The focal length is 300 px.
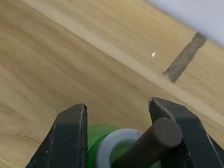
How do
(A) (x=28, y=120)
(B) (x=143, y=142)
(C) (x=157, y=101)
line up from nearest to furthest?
(B) (x=143, y=142)
(C) (x=157, y=101)
(A) (x=28, y=120)

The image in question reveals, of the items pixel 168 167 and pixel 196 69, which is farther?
pixel 196 69

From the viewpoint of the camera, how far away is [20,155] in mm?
131

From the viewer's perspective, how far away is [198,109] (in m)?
0.168

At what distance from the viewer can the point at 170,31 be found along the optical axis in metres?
0.185

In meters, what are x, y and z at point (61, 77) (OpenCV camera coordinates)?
(-0.026, -0.003, 0.152)

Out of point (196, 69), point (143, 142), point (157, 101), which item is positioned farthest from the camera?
point (196, 69)

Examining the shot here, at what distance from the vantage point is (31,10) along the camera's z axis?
163 millimetres

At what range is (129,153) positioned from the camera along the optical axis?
0.256 feet

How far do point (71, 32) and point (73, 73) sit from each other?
0.082 ft

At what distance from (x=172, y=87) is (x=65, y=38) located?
6.5 cm

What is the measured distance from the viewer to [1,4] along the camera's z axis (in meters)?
0.159

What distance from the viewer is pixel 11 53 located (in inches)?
5.87

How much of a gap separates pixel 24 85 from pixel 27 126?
0.020 m

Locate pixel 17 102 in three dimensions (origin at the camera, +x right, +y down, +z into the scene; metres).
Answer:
(-0.045, 0.009, 0.140)

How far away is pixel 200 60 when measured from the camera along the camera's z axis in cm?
18.3

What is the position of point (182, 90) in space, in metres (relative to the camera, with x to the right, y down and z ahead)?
(0.040, 0.004, 0.170)

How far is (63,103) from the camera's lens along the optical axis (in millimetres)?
147

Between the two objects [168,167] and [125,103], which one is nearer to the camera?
[168,167]

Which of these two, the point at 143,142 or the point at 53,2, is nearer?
the point at 143,142

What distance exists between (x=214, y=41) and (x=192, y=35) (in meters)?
0.016

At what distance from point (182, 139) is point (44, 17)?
0.381 feet
